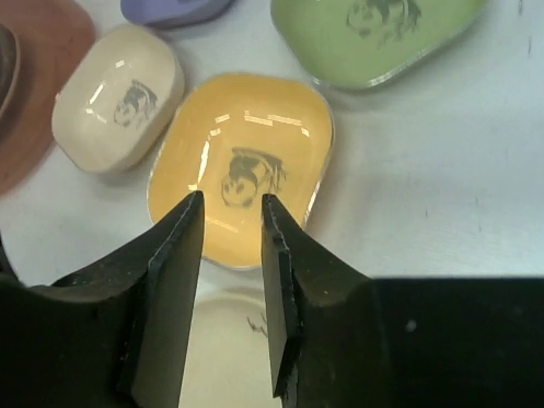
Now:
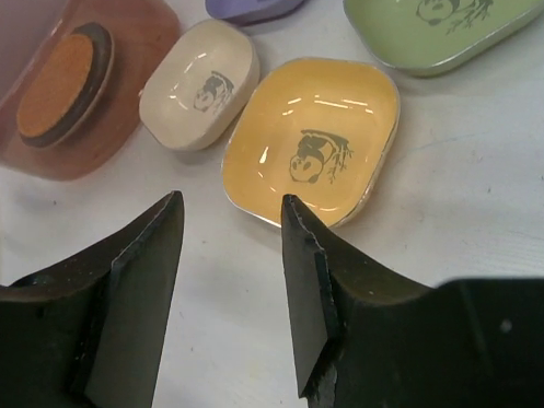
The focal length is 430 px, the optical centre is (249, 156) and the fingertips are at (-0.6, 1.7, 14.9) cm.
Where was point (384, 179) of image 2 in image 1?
[322, 202]
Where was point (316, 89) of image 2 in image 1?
[246, 105]
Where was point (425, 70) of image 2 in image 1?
[358, 88]
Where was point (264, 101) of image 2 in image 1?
[190, 118]
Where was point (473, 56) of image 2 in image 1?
[405, 72]
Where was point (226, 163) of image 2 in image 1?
[152, 186]
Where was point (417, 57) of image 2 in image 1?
[349, 72]
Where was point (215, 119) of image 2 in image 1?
[138, 136]
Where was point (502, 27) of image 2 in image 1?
[434, 45]
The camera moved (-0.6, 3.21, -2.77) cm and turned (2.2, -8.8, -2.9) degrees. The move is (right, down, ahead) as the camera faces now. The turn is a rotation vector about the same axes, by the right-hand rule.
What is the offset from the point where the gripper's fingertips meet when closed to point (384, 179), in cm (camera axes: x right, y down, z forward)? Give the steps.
Match in image 1: (322, 202)
Lens distortion: small
Without the rotation = (322, 202) rotated by (-2.2, 8.8, 2.9) degrees = (390, 226)
Disparity in y = 226 - 179 = 47 px
Pixels from centre = 226 - 156 = 70 px
Depth = (focal length × move down - pixels from centre × move ahead) / disparity = (430 × 3.21 - 70 × (-2.77)) / 47 = (1380.3 - (-193.9)) / 47 = 1574.2 / 47 = 33.5 cm
Right of the camera = (x - centre x) × depth / focal length = (384 - 249) × 33.5 / 430 = 10.5 cm
Down from the camera = (y - centre y) × depth / focal length = (179 - 156) × 33.5 / 430 = 1.8 cm
From the fingertips = (right, down, depth) - fingertips = (10.5, 1.8, 33.5) - (-0.6, 1.7, 14.9) = (11.1, 0.1, 18.6) cm
If I closed now, would that point be between the fingertips? no
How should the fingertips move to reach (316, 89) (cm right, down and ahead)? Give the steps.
Match in image 1: (246, 105)
Lens distortion: small
Without the rotation = (246, 105) rotated by (-2.2, 8.8, 2.9) degrees = (315, 123)
Disparity in y = 123 - 89 = 34 px
Pixels from centre = 123 - 156 = -33 px
Depth = (focal length × move down - pixels from centre × move ahead) / disparity = (430 × 3.21 - (-33) × (-2.77)) / 34 = (1380.3 - 91.41) / 34 = 1288.89 / 34 = 37.9 cm
Right of the camera = (x - centre x) × depth / focal length = (316 - 249) × 37.9 / 430 = 5.9 cm
Down from the camera = (y - centre y) × depth / focal length = (89 - 156) × 37.9 / 430 = -5.9 cm
From the fingertips = (right, down, depth) - fingertips = (5.9, -5.9, 37.9) - (-0.6, 1.7, 14.9) = (6.5, -7.6, 23.0) cm
If I closed now, would that point be between the fingertips? no
